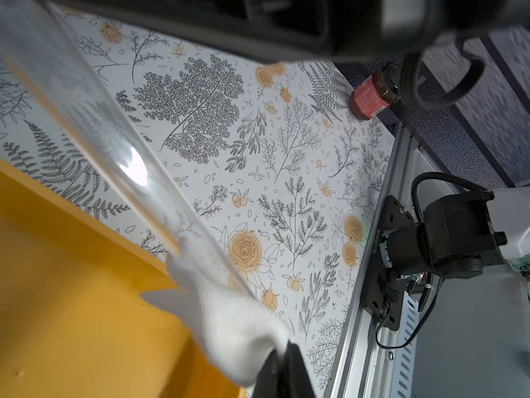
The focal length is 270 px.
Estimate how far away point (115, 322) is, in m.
0.20
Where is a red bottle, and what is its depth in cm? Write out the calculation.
Location: (376, 93)
Edge pixels: (367, 79), (387, 106)
Size in pixels = √((387 − 367)² + (106 − 79)²) = 34 px
Physical size ≈ 5.5 cm
Depth = focal length × physical size ÷ size in pixels = 270 × 5.5 ÷ 34 = 43.7 cm
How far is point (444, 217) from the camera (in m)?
0.32
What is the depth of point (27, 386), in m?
0.17
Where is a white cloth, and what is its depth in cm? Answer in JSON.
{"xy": [233, 341], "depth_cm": 9.5}
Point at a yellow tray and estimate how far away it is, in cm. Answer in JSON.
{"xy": [35, 353], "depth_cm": 17.2}
